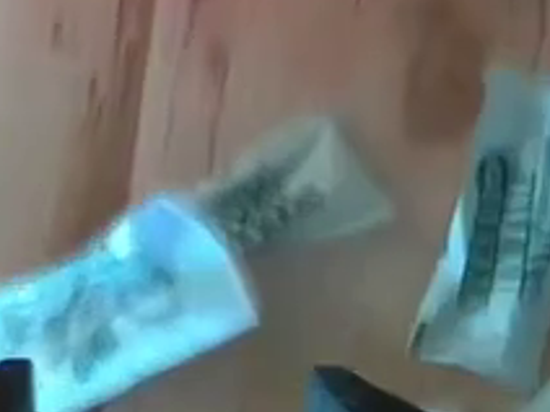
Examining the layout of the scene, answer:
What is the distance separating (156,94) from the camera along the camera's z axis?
0.191m

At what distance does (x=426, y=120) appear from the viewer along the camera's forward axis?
19.2 centimetres

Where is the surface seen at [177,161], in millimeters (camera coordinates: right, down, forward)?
(-22, -10, 188)

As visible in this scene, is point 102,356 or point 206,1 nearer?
point 102,356

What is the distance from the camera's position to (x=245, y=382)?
17.9 centimetres

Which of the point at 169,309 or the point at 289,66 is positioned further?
the point at 289,66

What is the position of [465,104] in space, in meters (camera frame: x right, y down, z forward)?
(0.039, -0.021, 0.193)

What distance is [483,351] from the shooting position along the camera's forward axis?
18.1cm

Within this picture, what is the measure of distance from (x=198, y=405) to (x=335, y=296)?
0.122ft

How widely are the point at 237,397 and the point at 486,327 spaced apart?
0.053 m

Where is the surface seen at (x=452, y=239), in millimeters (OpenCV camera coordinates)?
(36, 7, 185)

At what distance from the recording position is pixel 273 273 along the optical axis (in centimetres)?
18.3

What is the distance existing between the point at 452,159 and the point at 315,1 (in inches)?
1.82

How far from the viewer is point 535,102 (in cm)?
19.0

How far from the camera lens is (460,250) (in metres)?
0.184

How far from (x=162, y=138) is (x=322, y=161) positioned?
0.118ft

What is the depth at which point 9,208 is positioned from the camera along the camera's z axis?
185mm

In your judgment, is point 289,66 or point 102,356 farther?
point 289,66

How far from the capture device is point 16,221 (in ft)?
0.604

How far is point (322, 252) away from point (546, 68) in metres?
0.061

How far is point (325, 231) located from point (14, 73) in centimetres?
8.0
